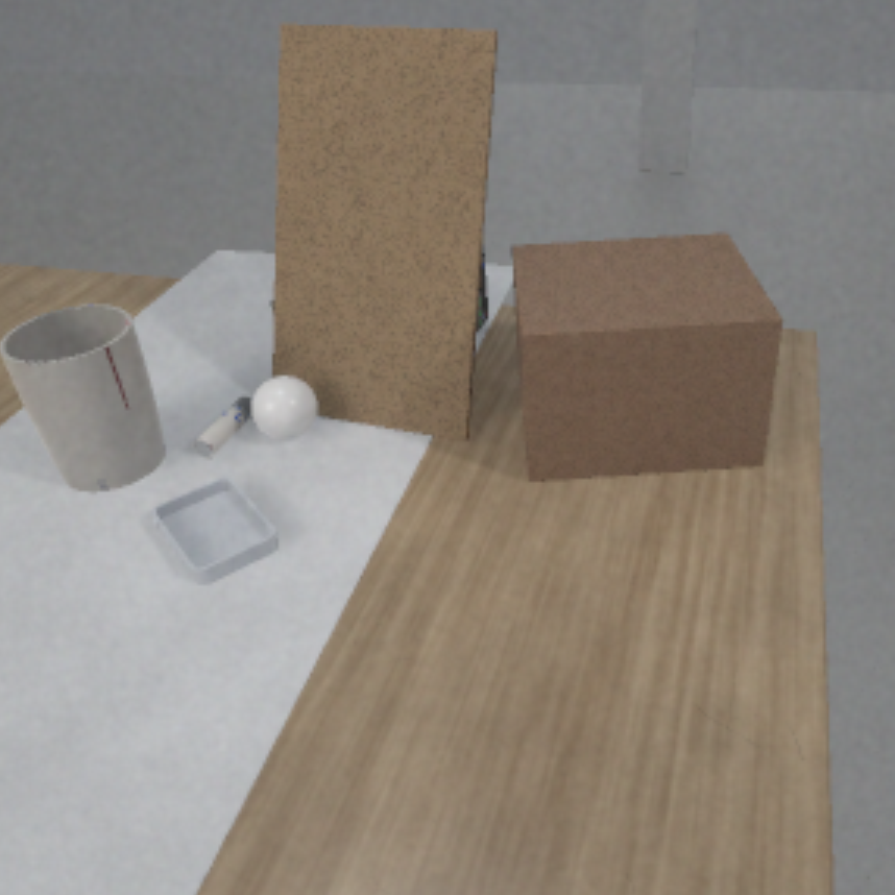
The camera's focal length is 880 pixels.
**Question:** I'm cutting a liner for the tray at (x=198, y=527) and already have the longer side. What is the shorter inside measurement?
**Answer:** 4.2 centimeters

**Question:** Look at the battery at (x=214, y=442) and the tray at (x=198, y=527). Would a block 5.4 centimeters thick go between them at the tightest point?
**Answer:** No

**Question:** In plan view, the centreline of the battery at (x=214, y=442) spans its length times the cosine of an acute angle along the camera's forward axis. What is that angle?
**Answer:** 25 deg

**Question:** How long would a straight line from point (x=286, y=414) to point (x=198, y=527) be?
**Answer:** 8.5 centimeters

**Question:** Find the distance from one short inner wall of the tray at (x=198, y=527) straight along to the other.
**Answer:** 6.4 centimeters

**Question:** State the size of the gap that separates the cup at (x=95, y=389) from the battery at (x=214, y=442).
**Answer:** 1.9 centimeters

